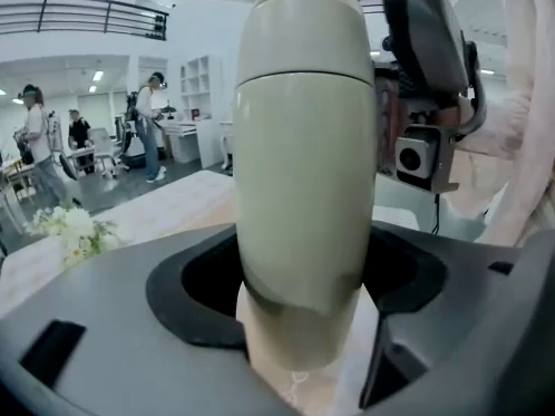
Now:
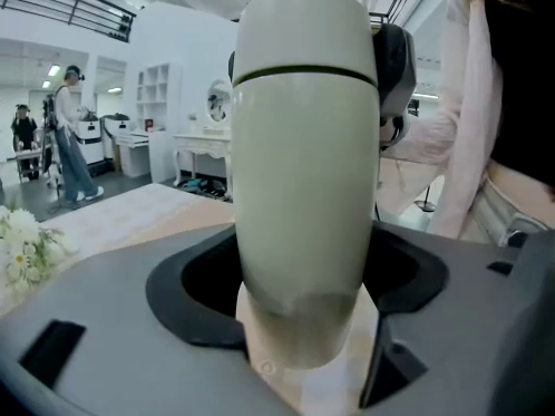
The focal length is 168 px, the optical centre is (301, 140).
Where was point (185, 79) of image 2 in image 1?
[225, 69]
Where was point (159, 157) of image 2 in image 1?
[207, 144]
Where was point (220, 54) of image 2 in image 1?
hidden
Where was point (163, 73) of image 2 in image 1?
[203, 64]
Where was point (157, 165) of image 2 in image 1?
[206, 151]
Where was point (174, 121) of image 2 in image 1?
[218, 108]
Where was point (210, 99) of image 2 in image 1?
hidden
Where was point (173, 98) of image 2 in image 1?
[215, 88]
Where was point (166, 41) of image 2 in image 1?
[202, 35]
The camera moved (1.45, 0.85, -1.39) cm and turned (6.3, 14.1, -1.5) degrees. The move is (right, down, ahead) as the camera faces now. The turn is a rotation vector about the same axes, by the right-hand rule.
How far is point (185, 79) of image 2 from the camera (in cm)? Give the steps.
In image 1: (225, 69)
Lens distortion: too large to triangulate
Estimated depth: about 237.6 cm
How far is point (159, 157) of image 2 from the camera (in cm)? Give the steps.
In image 1: (207, 144)
Lens distortion: too large to triangulate
Estimated depth: about 213.0 cm
